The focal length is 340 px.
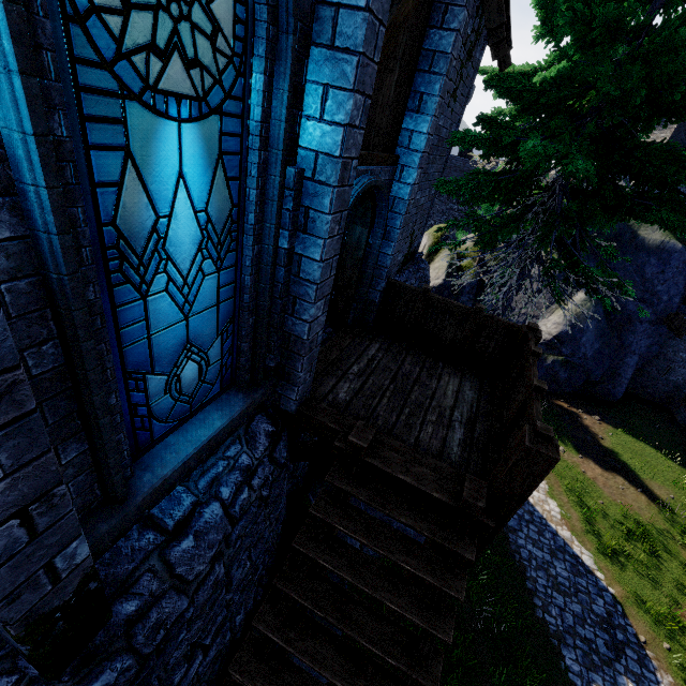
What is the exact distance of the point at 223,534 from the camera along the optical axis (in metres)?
3.60

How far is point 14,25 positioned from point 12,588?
2.40 metres

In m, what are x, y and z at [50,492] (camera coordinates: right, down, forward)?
(-1.42, 0.72, 1.66)

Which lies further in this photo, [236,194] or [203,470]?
[203,470]

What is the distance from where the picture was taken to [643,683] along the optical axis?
9805 millimetres

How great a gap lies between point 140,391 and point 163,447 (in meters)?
0.72

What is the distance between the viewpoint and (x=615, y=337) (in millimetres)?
21312

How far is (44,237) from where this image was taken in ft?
5.04

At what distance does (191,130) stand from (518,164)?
7619 mm

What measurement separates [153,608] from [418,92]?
690 centimetres

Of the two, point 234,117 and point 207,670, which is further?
point 207,670

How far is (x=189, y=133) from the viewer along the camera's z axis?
2.15m

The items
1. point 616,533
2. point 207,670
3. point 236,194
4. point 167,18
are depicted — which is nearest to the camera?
point 167,18

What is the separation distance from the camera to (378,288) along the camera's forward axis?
6.64 m

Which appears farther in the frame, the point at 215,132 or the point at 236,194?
the point at 236,194

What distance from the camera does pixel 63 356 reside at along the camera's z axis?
1906 millimetres

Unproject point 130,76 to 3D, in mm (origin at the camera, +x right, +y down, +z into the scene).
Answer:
(-1072, -1342, 1729)

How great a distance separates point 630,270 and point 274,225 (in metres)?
25.8

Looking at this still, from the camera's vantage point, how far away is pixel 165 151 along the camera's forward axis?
205 centimetres

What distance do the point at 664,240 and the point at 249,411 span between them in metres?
27.0

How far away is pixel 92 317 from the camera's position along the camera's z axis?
1963 millimetres

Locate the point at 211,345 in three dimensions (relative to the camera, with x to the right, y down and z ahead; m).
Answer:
(-1.24, 0.03, 3.23)

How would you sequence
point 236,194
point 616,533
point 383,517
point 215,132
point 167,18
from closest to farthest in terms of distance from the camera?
point 167,18, point 215,132, point 236,194, point 383,517, point 616,533
